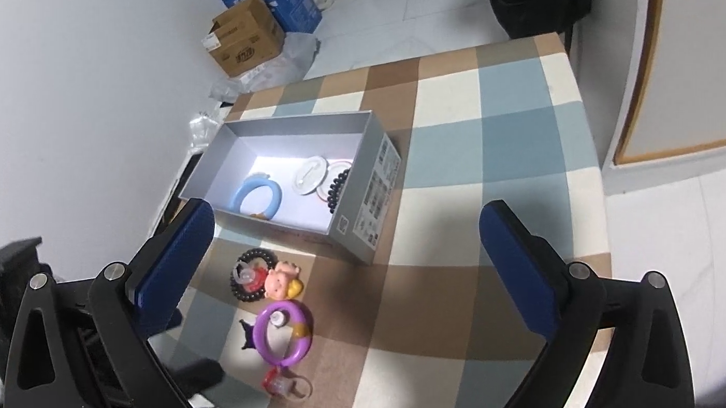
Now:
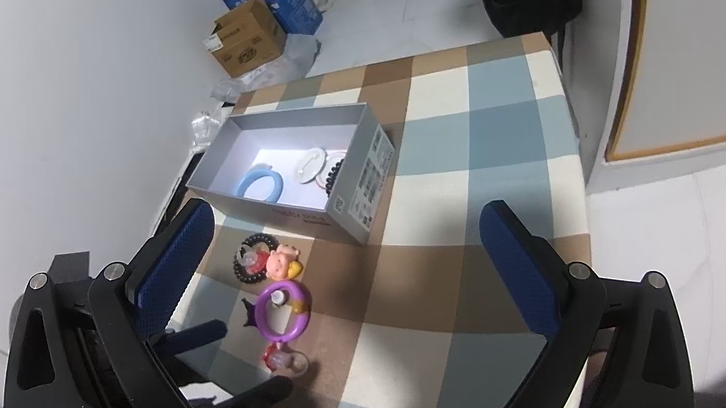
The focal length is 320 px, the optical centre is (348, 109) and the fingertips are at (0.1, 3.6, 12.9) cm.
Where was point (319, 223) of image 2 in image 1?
[321, 243]
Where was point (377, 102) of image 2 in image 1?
[382, 108]
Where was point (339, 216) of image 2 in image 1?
[343, 237]
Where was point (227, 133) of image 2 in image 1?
[223, 139]
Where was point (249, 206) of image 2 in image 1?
[245, 220]
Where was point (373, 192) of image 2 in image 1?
[379, 207]
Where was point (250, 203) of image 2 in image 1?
[246, 218]
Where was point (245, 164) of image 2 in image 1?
[241, 173]
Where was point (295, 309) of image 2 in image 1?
[296, 333]
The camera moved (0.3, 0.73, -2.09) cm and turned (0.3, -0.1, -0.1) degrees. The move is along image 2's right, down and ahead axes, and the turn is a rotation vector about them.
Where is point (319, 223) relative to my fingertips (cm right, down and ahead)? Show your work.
Same point in image 1: (321, 243)
Lens distortion: too large to triangulate
Depth by eye: about 21.0 cm
Right of the camera: about -2.0 cm
Down from the camera: about 7.9 cm
Offset = (right, down, depth) - fingertips = (-2.0, 7.9, 21.0) - (0.1, 3.6, 12.9) = (-2.1, 4.3, 8.1) cm
Between the fingers? no
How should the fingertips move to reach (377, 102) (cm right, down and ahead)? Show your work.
Same point in image 1: (382, 108)
Lens distortion: small
With the camera's turn undone = (382, 108) rotated by (-0.3, 0.1, 0.1) degrees = (383, 110)
Shift in y = 110 - 102 = 8 px, too small to triangulate
Depth by eye: about 33.1 cm
Right of the camera = (x - centre x) * depth / focal length = (377 - 348) * 33.1 / 320 = 3.0 cm
Down from the camera = (y - centre y) * depth / focal length = (102 - 109) * 33.1 / 320 = -0.7 cm
Offset = (right, down, depth) - fingertips = (3.0, -0.7, 33.1) - (0.1, 3.6, 12.9) = (2.9, -4.3, 20.2) cm
Between the fingers? no
